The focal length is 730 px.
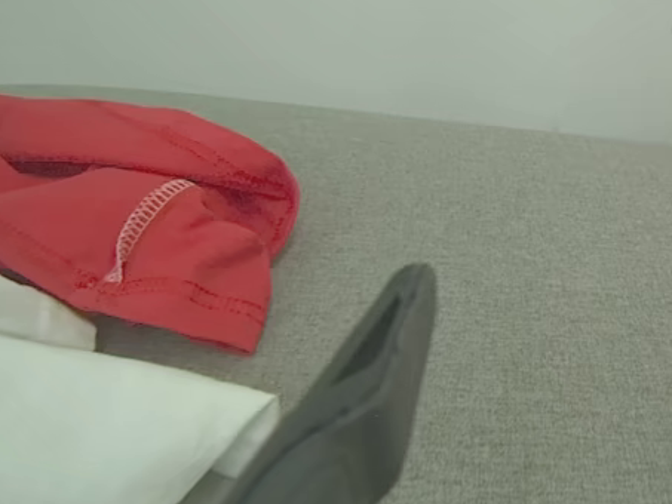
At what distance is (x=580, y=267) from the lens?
0.947 ft

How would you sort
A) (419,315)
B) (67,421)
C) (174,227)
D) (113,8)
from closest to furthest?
1. (419,315)
2. (67,421)
3. (174,227)
4. (113,8)

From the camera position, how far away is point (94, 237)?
271 millimetres

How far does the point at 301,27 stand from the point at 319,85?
48mm

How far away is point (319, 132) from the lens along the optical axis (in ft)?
1.364

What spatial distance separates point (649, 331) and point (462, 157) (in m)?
0.160

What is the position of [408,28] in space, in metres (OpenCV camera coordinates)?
(0.055, -0.177, 0.578)

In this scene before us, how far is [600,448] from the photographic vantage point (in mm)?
215

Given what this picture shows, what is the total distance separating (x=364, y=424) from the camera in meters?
0.082

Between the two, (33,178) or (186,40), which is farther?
(186,40)

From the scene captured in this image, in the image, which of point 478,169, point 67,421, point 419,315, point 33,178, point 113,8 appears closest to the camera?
point 419,315

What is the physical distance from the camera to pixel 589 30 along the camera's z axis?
551mm

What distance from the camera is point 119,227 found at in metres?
0.273

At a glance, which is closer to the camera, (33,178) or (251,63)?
(33,178)

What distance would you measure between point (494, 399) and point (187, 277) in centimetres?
10.6

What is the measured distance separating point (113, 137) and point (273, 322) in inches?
4.30

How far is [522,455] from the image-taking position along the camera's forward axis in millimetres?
216

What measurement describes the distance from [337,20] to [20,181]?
34.0cm

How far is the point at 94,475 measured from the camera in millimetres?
200

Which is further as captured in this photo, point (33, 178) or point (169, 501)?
point (33, 178)

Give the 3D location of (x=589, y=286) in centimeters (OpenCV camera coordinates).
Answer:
(9.9, 1.5, 27.8)

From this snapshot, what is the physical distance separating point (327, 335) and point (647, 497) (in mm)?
120

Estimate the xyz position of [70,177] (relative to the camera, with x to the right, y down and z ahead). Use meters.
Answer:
(-0.100, -0.030, 0.326)
